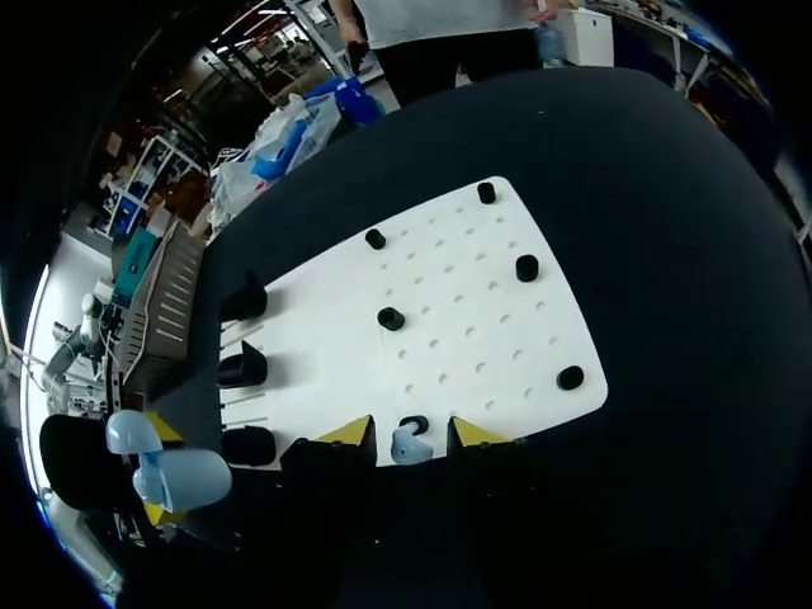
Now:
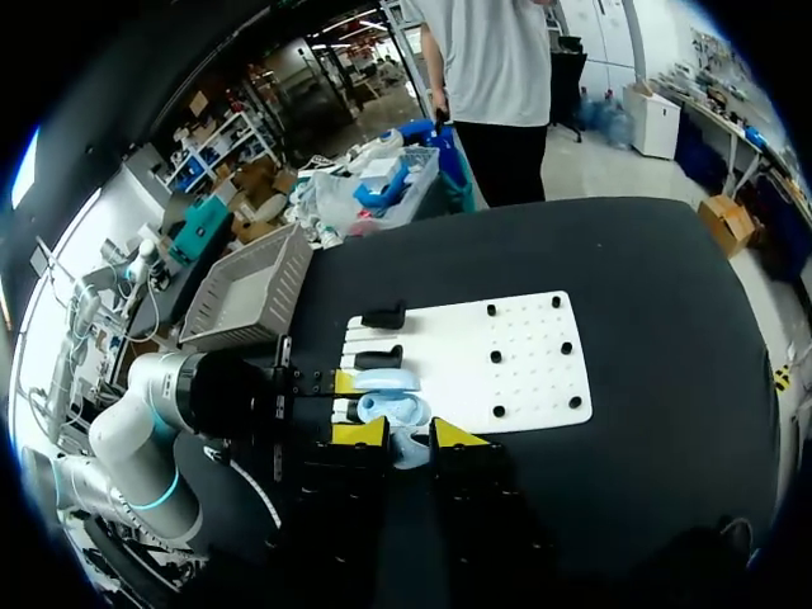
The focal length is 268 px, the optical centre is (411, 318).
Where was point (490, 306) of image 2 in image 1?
[370, 233]
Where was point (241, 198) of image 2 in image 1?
[175, 219]
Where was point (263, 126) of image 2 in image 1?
[181, 142]
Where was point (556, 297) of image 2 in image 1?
[485, 185]
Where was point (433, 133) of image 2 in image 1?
[340, 86]
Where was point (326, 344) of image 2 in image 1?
[212, 355]
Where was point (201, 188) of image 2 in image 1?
[138, 224]
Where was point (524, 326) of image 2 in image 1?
[437, 250]
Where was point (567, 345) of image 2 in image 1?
[528, 262]
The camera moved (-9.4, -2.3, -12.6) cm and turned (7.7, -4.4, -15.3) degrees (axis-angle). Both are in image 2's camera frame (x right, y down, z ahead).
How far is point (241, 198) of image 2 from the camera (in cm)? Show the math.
In image 1: (175, 219)
Lens distortion: too large to triangulate
Depth by eye ~ 211.0 cm
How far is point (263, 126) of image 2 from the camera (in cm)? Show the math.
In image 1: (181, 142)
Lens distortion: too large to triangulate
Depth by eye ~ 220.5 cm
